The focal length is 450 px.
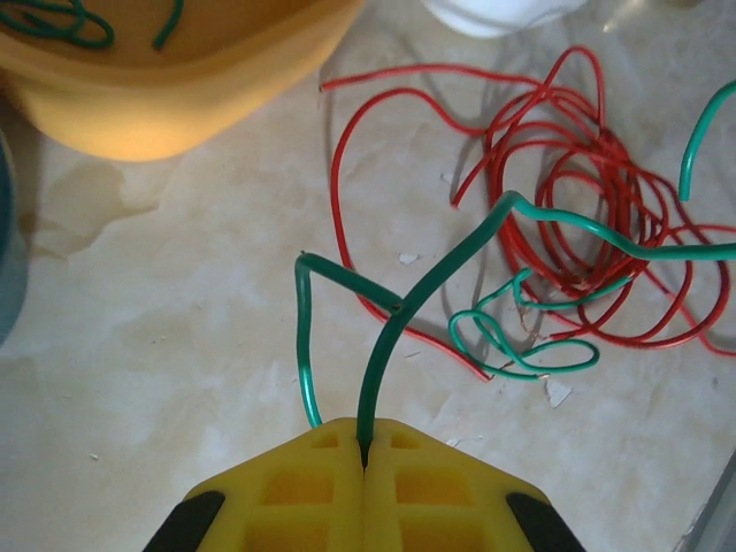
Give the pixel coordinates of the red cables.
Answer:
[575,196]

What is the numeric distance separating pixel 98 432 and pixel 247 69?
0.12 meters

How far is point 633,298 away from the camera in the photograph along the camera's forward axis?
9.84 inches

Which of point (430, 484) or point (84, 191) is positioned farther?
point (84, 191)

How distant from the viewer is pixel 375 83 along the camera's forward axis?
0.723 ft

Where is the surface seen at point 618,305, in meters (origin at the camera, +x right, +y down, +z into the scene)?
(0.131, 0.013, 0.228)

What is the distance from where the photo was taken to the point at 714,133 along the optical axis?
327 mm

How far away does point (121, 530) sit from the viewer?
5.46 inches

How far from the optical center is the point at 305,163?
0.20m

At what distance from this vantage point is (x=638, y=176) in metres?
0.28

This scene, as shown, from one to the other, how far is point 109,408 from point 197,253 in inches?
2.36

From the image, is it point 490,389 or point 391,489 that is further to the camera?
point 490,389

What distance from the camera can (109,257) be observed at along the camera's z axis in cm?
15.7

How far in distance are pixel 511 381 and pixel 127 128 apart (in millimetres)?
181

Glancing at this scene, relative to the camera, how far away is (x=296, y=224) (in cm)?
18.6

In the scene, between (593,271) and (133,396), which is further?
(593,271)

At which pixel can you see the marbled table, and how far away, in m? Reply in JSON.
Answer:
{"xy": [173, 345], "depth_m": 0.158}

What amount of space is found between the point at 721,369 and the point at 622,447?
98 millimetres

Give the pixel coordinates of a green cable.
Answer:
[443, 265]

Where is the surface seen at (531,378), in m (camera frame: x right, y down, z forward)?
(0.079, 0.045, 0.207)
